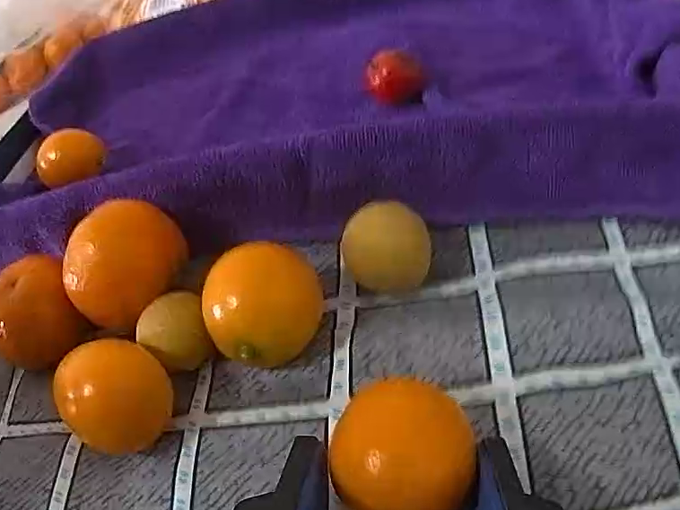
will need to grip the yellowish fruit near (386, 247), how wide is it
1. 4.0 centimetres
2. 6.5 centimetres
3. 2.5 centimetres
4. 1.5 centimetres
3. 2.5 centimetres
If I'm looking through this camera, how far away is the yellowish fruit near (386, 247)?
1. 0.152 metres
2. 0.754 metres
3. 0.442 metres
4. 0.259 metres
1. 0.152 metres
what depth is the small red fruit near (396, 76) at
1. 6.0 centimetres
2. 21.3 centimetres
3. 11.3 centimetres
2. 21.3 centimetres
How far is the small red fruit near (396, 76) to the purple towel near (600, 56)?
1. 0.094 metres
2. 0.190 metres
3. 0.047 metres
1. 0.094 metres
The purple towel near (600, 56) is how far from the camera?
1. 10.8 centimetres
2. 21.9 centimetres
2. 21.9 centimetres
